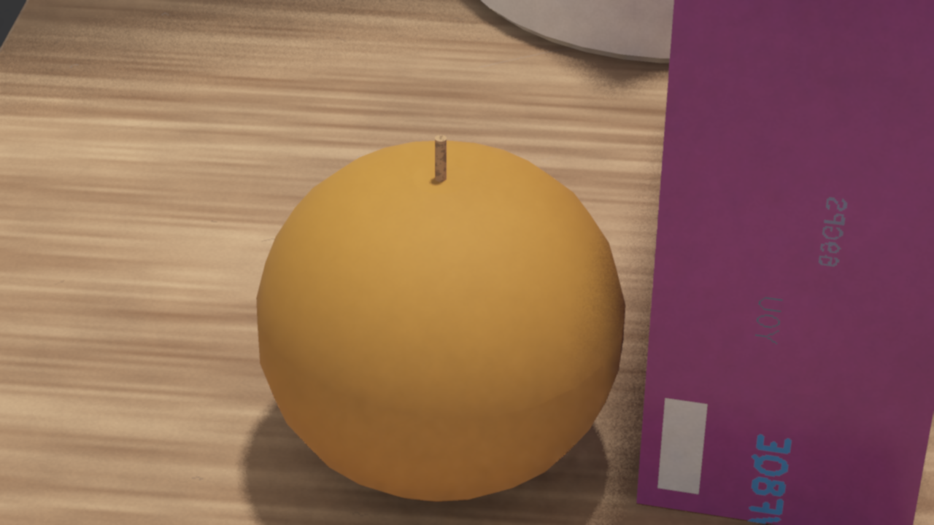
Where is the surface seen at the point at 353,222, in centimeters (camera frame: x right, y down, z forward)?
(-2.4, -0.8, 43.7)

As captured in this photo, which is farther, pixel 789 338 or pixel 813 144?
pixel 789 338

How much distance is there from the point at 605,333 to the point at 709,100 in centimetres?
6.4

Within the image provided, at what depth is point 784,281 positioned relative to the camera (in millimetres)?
427

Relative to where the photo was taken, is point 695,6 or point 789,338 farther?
point 789,338

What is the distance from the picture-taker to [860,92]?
1.304 ft

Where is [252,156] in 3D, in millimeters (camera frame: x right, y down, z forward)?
(-61, -30, 588)

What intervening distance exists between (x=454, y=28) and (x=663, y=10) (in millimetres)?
70

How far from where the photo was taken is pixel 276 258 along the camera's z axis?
450mm

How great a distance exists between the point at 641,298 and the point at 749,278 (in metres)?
0.11

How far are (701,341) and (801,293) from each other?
2.5 cm

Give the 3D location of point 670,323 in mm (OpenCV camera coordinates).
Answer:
(43, 13, 439)

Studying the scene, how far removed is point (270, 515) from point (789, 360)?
0.400 ft

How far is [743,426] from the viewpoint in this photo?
1.480 feet

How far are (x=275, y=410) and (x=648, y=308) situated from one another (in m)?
0.10

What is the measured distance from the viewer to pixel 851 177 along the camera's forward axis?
0.41 meters

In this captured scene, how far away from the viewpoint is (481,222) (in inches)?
17.05

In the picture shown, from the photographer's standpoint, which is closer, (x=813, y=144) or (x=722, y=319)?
(x=813, y=144)

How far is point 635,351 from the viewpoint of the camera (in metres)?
0.52

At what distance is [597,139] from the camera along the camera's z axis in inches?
23.49

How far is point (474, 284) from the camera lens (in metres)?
0.43
